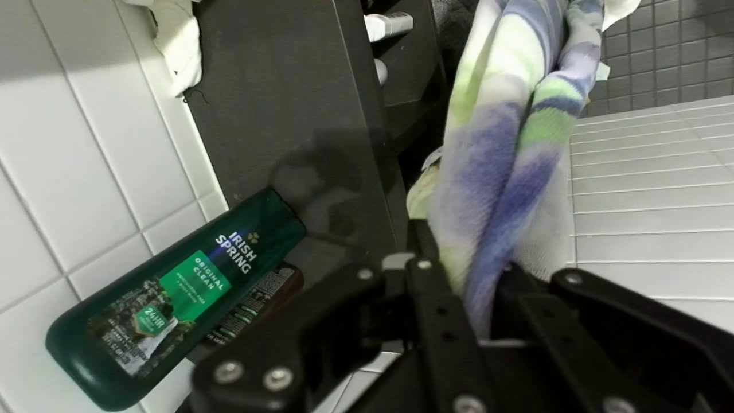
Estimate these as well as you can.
Query: What's the actual width across the green bottle? Tell me briefly.
Result: The green bottle: about 7.9 cm.
Query: How long does the green bottle measure from end to end? Tell me briefly.
Result: About 23.1 cm, I think.
Query: How far does the green bottle lie from the point of view of this shot? Answer in a sentence.
Result: It's 31.8 cm away.
